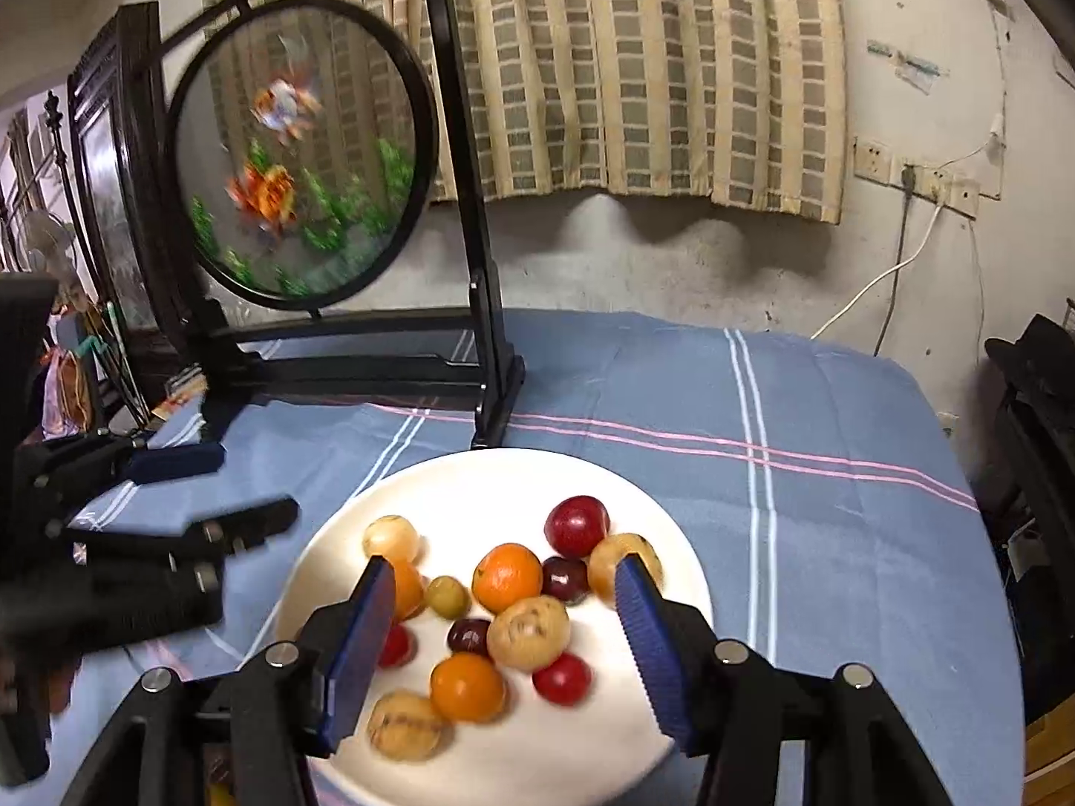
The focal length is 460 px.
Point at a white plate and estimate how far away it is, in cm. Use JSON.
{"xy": [549, 762], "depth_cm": 19.2}
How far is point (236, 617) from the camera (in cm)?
28.0
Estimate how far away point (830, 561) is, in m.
0.241
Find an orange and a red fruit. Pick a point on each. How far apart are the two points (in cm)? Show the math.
Orange: at (507, 574), depth ≈ 24.5 cm
Red fruit: at (577, 525), depth ≈ 27.0 cm
Offset across the image ≈ 4.8 cm
Depth offset = 27.0 - 24.5 = 2.5 cm
Total distance = √(offset across the image² + depth offset²) = √(4.8² + 2.5²) = 5.4 cm
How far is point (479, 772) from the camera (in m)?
0.191
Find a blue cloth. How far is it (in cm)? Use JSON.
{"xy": [845, 548], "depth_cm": 24.5}
